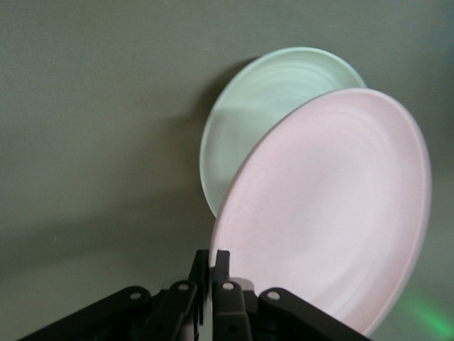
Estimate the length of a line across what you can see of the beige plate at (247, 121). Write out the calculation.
Real size ≈ 15.7 cm
Opposite edges: (199, 168), (332, 54)
Size in pixels = √((332 − 199)² + (168 − 54)²) = 175 px
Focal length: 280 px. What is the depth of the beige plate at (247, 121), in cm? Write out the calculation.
Distance = focal length × real size / size in pixels = 280 × 15.7 / 175 = 25.1 cm
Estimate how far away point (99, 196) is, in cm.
22.8
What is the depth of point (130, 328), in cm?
10.8
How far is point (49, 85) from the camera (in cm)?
19.5
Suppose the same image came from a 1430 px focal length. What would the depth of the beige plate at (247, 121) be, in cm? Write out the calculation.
Distance = focal length × real size / size in pixels = 1430 × 15.7 / 175 = 128.3 cm
